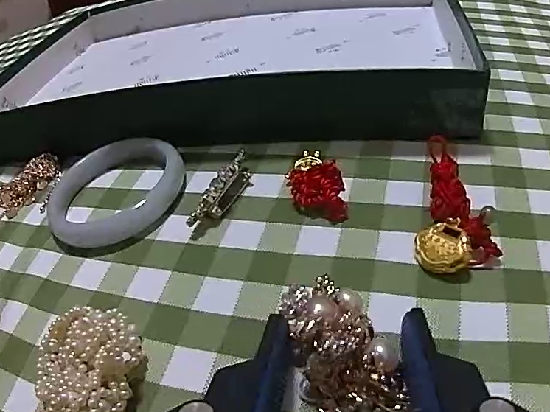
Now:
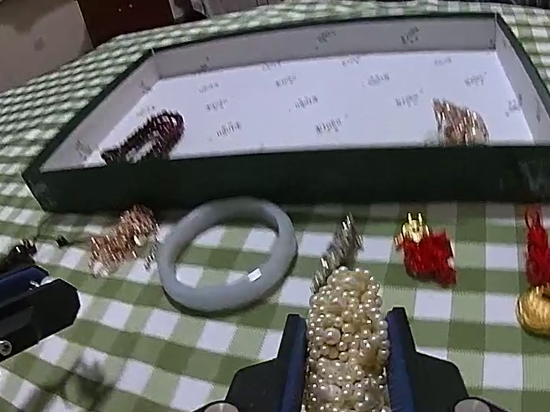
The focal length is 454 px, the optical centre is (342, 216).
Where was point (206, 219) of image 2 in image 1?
[103, 161]
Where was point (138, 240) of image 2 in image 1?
[40, 185]
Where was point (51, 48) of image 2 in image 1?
[13, 27]
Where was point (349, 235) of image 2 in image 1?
[235, 170]
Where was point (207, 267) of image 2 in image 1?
[97, 207]
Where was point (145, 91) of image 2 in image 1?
[79, 52]
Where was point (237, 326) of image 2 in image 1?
[111, 262]
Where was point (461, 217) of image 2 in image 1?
[365, 154]
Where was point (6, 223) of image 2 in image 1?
out of view
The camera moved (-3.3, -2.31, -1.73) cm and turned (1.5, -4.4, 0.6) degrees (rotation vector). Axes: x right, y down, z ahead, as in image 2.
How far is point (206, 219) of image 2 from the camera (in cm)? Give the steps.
Same point in image 1: (103, 161)
Lens distortion: too large to triangulate
Depth: about 23.1 cm
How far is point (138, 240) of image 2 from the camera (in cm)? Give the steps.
Same point in image 1: (40, 185)
Lens distortion: too large to triangulate
Depth: about 23.2 cm
